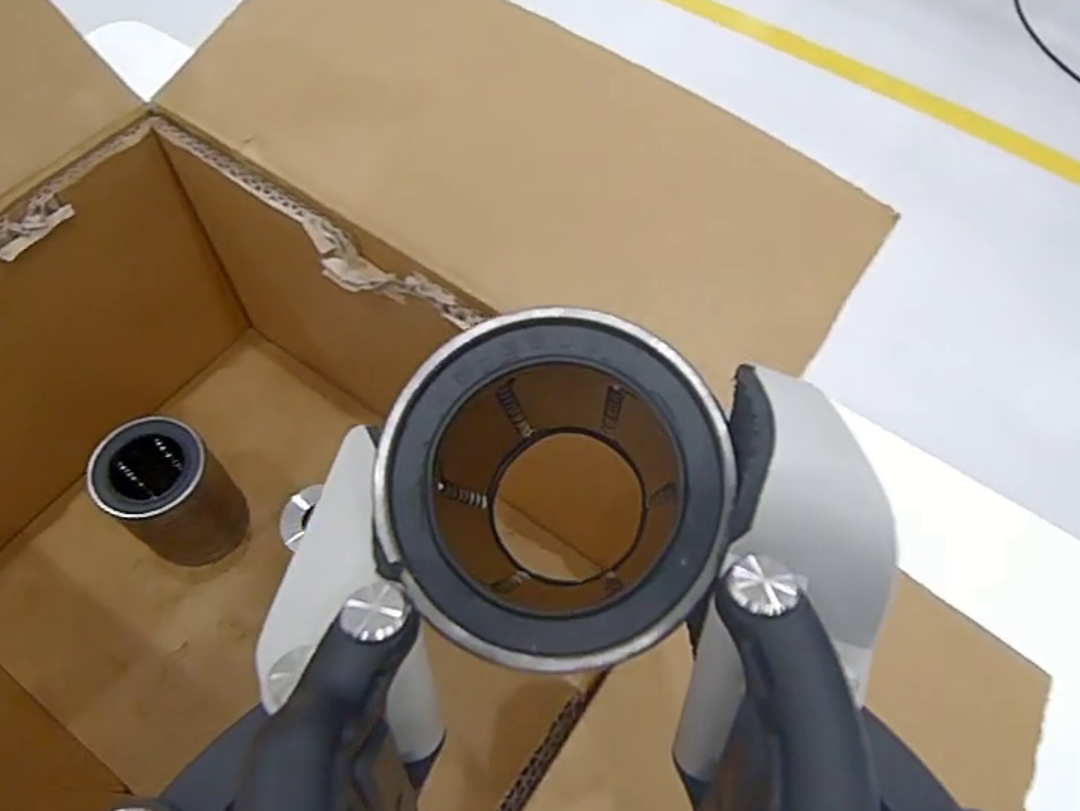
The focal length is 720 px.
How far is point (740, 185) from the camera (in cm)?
27.4
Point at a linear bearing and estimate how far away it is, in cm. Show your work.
Position in the image: (460, 585)
Edges: (553, 309), (553, 673)
Size in pixels = 673 - 309 = 364 px
True size ~ 4.9 cm
Distance from the camera = focal length * true size / size in pixels = 720 * 4.9 / 364 = 9.7 cm
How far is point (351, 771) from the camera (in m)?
0.076
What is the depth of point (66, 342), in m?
0.335
